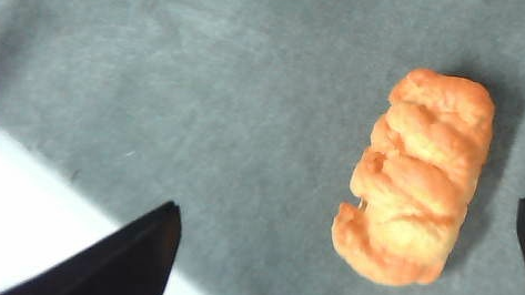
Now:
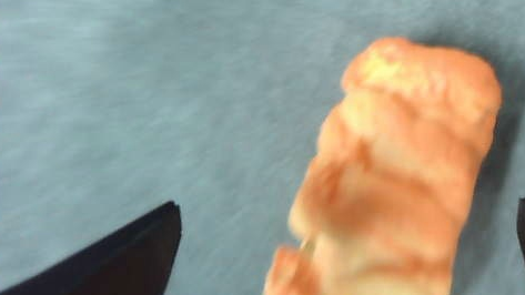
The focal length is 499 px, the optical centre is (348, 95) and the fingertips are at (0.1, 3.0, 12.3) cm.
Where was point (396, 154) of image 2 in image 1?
[419, 144]
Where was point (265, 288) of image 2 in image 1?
[332, 228]
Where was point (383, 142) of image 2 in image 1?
[411, 136]
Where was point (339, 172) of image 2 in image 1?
[383, 156]
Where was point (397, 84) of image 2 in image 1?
[423, 99]
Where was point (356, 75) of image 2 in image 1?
[399, 93]
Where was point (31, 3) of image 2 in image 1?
[183, 40]
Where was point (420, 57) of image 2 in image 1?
[439, 82]
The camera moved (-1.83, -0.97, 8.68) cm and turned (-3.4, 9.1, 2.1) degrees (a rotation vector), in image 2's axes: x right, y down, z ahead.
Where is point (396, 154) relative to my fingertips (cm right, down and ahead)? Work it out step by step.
Match in image 1: (419, 144)
Lens distortion: small
With the camera's turn undone = (419, 144) rotated by (3.4, -9.1, -2.1) degrees = (340, 113)
Shift in x = 340 - 396 = -56 px
Pixels from centre = 340 - 348 = -8 px
Depth = (focal length × move right - pixels from centre × move ahead) / shift = (499 × (-1.83) - (-8) × 8.68) / (-56) = (-913.17 - (-69.44)) / (-56) = -843.73 / (-56) = 15.1 cm
Right of the camera = (x - centre x) × depth / focal length = (396 - 348) × 15.1 / 499 = 1.5 cm
Down from the camera = (y - centre y) × depth / focal length = (154 - 95) × 15.1 / 499 = 1.8 cm
From the fingertips = (right, down, depth) - fingertips = (1.5, 1.8, 15.1) - (0.1, 3.0, 12.3) = (1.4, -1.2, 2.8) cm
Between the fingers? no
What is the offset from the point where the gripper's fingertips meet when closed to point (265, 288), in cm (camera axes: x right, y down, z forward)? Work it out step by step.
Match in image 1: (332, 228)
Lens distortion: small
With the camera's turn undone = (332, 228) rotated by (3.4, -9.1, -2.1) degrees = (257, 201)
Shift in y = 201 - 288 = -87 px
Pixels from centre = 201 - 95 = 106 px
Depth = (focal length × move down - pixels from centre × move ahead) / shift = (499 × (-0.97) - 106 × 8.68) / (-87) = (-484.03 - 920.08) / (-87) = -1404.11 / (-87) = 16.1 cm
Right of the camera = (x - centre x) × depth / focal length = (265 - 348) × 16.1 / 499 = -2.7 cm
Down from the camera = (y - centre y) × depth / focal length = (288 - 95) × 16.1 / 499 = 6.2 cm
From the fingertips = (right, down, depth) - fingertips = (-2.7, 6.2, 16.1) - (0.1, 3.0, 12.3) = (-2.8, 3.2, 3.8) cm
Between the fingers? no
